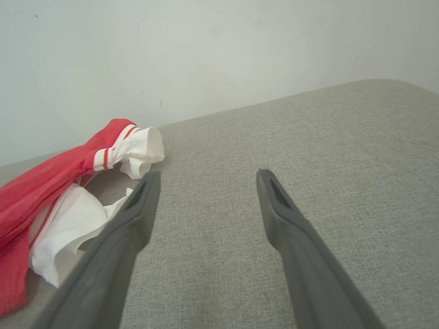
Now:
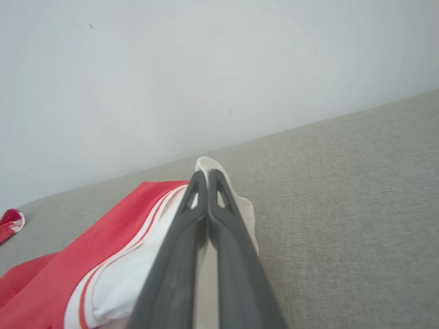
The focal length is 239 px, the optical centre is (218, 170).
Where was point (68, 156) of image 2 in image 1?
[2, 136]
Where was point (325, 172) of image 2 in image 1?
[209, 136]
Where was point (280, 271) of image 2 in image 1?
[163, 186]
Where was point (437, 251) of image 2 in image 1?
[251, 168]
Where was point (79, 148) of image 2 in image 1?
[14, 127]
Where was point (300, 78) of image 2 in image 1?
[215, 79]
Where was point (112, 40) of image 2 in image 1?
[54, 29]
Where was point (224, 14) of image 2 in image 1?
[154, 20]
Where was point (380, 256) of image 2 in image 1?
[221, 173]
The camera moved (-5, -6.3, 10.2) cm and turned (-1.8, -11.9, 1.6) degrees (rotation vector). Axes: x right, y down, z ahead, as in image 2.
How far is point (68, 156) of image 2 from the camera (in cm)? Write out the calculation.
Match in image 1: (2, 136)
Lens distortion: too large to triangulate
Depth ≈ 62.5 cm
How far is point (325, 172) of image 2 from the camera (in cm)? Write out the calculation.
Match in image 1: (209, 136)
Lens distortion: small
Corrected for the turn = (209, 136) rotated by (1.8, 11.9, -1.6) degrees = (258, 127)
Disparity in x = 258 - 325 = -67 px
Pixels from centre = 258 - 218 = 40 px
Depth = (focal length × move right - pixels from centre × move ahead) / disparity = (239 × (-5) - 40 × 10.2) / (-67) = (-1195 - 408) / (-67) = -1603 / (-67) = 23.9 cm
